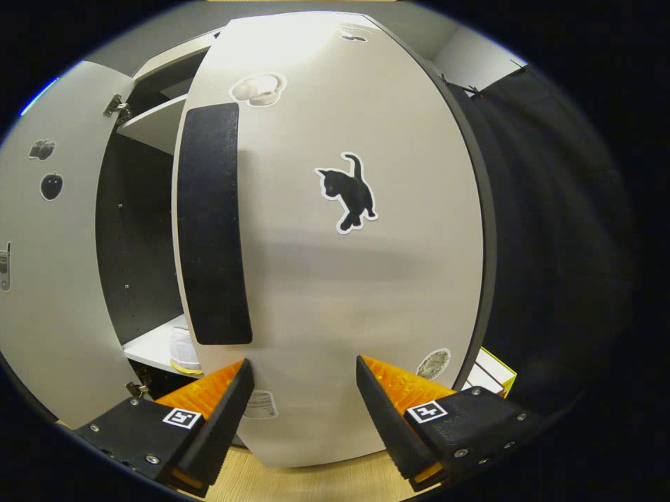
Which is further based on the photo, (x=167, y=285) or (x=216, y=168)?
(x=167, y=285)

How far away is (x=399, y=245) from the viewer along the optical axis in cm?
15.2

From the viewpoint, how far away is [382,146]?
14.4 centimetres

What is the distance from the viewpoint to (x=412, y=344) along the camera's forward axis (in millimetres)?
165

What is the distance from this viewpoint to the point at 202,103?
11.3 centimetres

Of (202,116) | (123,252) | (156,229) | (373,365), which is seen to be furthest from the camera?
(156,229)

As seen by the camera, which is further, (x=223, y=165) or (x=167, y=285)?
(x=167, y=285)

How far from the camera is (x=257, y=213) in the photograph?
0.131m

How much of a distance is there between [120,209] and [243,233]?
0.385m

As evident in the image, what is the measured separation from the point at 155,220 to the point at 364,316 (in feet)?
1.701

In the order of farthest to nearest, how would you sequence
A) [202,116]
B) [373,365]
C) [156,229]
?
[156,229]
[373,365]
[202,116]

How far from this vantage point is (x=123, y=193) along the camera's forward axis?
0.275 meters

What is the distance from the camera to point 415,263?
15.7 centimetres

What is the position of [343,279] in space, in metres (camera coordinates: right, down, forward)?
(0.006, 0.021, 0.145)

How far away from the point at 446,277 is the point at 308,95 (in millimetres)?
194

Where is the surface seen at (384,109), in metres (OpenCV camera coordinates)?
(0.047, -0.130, 0.143)

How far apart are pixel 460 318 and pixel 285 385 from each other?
6.61 inches

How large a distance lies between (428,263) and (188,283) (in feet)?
0.536

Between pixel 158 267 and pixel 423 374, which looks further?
pixel 158 267

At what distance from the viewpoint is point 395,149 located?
14.6 centimetres

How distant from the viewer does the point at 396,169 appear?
0.484ft

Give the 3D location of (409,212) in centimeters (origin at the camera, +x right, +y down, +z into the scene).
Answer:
(5.4, -3.1, 15.2)

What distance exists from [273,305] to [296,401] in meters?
0.106
